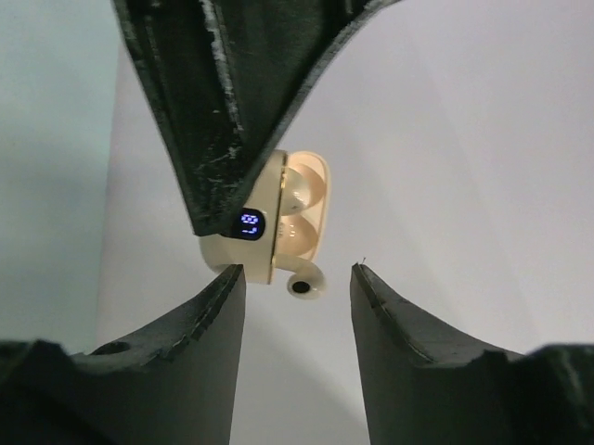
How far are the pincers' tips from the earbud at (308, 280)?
Around 0.007 metres.
